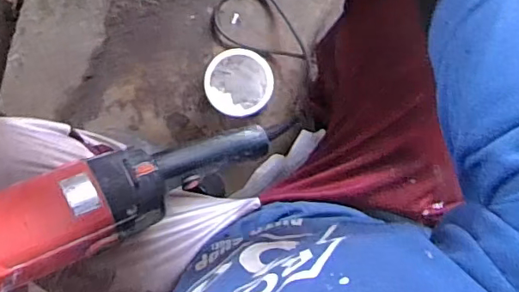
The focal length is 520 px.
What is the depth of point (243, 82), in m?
0.819
